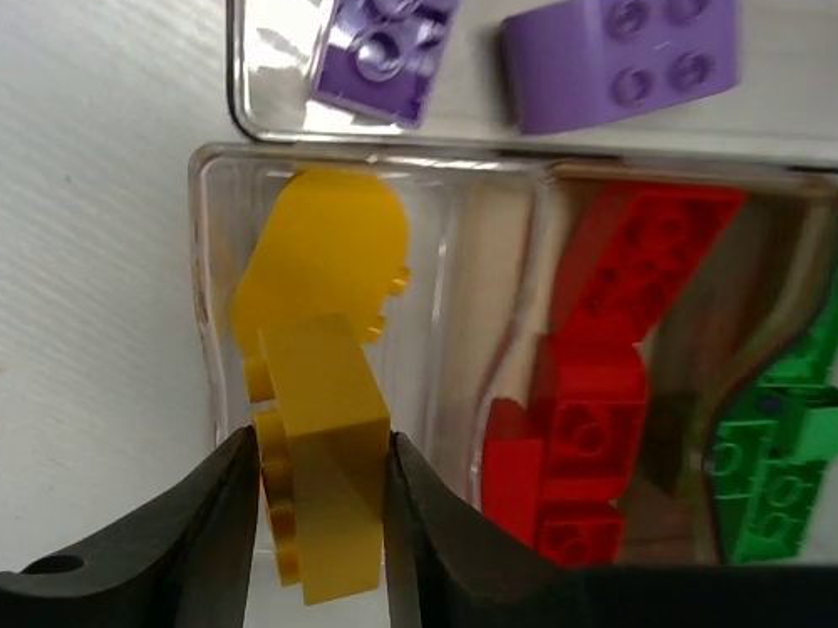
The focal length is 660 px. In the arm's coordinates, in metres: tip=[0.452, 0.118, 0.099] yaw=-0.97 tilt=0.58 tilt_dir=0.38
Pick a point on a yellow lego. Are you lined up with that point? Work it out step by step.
Yellow lego: pixel (325, 431)
Where the gripper would land: (323, 446)
Error right in the image ≈ -0.001 m
Error up in the image ≈ 0.011 m
Image right, in the arm's axes = (cos(yaw), sin(yaw)) = (cos(-0.97), sin(-0.97)) = (0.565, -0.825)
Image up, in the arm's axes = (-sin(yaw), cos(yaw)) = (0.825, 0.565)
Move = error right * image right + error up * image up = -0.001 * (0.565, -0.825) + 0.011 * (0.825, 0.565) = (0.009, 0.007) m
Target = tip + move = (0.452, 0.118) + (0.009, 0.007) = (0.461, 0.125) m
Length of the move = sqrt(0.009^2 + 0.007^2) = 0.011 m
Lined up (within 0.02 m)? 0.011 < 0.02, so yes
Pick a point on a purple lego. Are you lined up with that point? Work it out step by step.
Purple lego: pixel (636, 49)
Where the gripper would land: (323, 446)
Error right in the image ≈ 0.084 m
Error up in the image ≈ 0.089 m
Image right, in the arm's axes = (cos(yaw), sin(yaw)) = (cos(-0.97), sin(-0.97)) = (0.565, -0.825)
Image up, in the arm's axes = (-sin(yaw), cos(yaw)) = (0.825, 0.565)
Move = error right * image right + error up * image up = 0.084 * (0.565, -0.825) + 0.089 * (0.825, 0.565) = (0.121, -0.019) m
Target = tip + move = (0.452, 0.118) + (0.121, -0.019) = (0.573, 0.099) m
Length of the move = sqrt(0.121^2 + (-0.019)^2) = 0.122 m
Lined up (within 0.02 m)? 0.122 >= 0.02, so no
